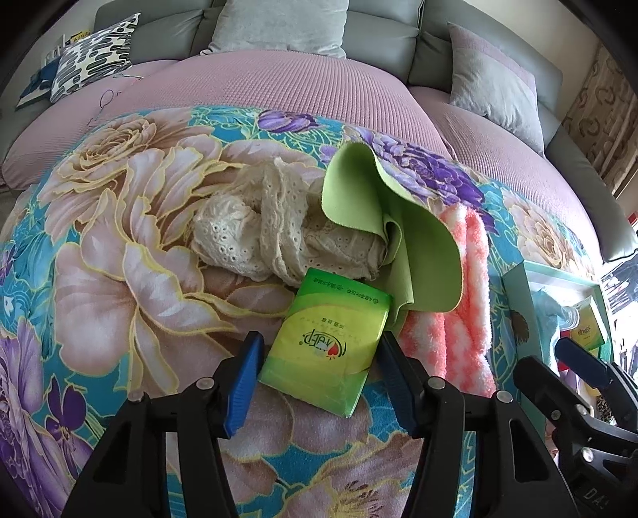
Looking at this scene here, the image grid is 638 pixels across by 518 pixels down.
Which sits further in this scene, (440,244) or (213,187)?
(213,187)

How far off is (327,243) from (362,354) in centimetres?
6.1

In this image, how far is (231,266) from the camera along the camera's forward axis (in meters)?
0.135

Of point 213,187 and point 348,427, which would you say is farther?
point 213,187

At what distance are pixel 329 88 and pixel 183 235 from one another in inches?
13.85

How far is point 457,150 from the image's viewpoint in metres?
0.367

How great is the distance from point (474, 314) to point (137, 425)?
0.159 meters

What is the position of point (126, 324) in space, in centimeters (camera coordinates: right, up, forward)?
(-12.0, -3.2, 11.7)

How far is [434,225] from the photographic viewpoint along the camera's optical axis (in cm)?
11.2

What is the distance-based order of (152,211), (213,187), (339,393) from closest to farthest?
(339,393)
(152,211)
(213,187)

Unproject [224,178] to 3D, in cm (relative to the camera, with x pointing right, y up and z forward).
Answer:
(-7.6, 7.9, 18.0)

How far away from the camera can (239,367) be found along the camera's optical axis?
0.085 m

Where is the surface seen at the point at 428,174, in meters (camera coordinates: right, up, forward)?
(0.123, 0.111, 0.237)

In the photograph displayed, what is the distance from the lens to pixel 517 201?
270 mm

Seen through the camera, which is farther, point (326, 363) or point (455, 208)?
point (455, 208)

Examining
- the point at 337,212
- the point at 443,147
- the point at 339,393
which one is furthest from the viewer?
the point at 443,147

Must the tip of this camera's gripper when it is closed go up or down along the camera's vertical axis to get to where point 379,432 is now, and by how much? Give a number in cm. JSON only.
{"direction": "down", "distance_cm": 5.5}

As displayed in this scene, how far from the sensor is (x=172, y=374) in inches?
4.47

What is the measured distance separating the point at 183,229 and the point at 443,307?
0.557 ft

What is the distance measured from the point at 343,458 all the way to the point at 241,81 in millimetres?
489

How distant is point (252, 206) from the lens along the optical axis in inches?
5.48

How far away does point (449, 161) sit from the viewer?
0.880ft

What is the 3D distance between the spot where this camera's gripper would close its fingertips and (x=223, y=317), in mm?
55

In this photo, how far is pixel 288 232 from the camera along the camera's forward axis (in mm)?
129

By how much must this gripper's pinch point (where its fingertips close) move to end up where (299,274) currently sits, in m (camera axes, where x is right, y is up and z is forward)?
(-0.010, 0.035, 0.003)

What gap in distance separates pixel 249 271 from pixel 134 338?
0.285 feet

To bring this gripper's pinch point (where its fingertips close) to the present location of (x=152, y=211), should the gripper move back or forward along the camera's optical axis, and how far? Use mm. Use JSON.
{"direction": "forward", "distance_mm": 22}
